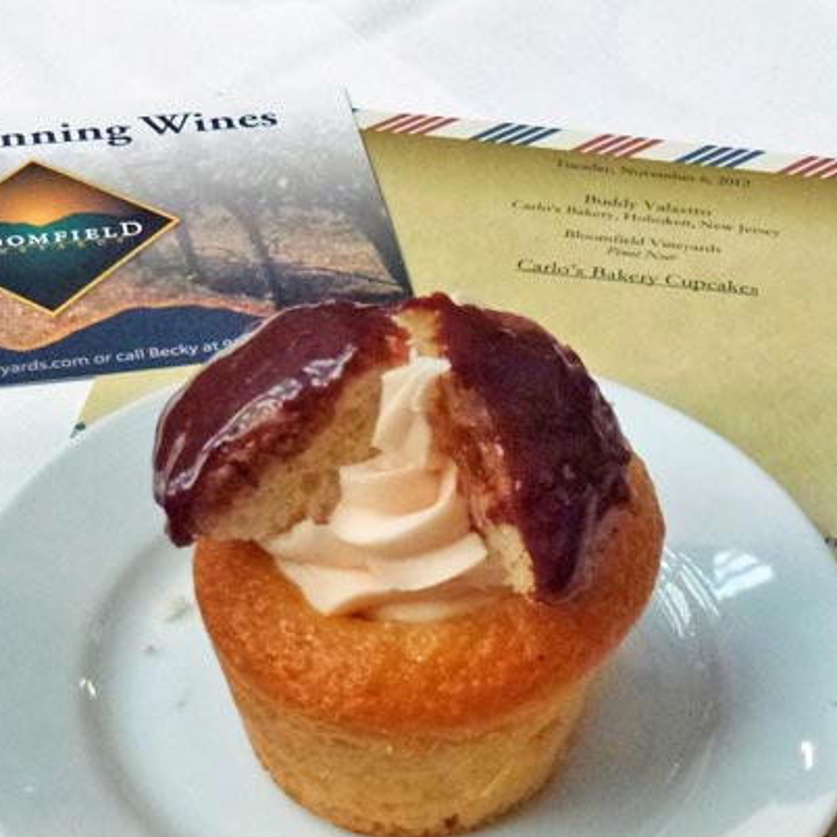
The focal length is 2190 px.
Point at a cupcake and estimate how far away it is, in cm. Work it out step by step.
Position in the image: (409, 552)
Opposite edges: (354, 307), (463, 831)
Size in the image = sqrt((463 - 354)^2 + (831 - 307)^2) = 535 px
True size ≈ 7.9 cm
Depth = focal length * true size / size in the image = 2190 * 7.9 / 535 = 32.3 cm
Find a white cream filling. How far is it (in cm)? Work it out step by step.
Position in the image: (392, 521)
Opposite edges: (371, 615), (432, 359)
Size in the image = sqrt((432 - 371)^2 + (615 - 359)^2) = 263 px
True size ≈ 3.9 cm
Depth = focal length * true size / size in the image = 2190 * 3.9 / 263 = 32.5 cm
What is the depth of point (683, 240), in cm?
47.6
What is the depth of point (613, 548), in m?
0.34
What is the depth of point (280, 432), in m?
0.32
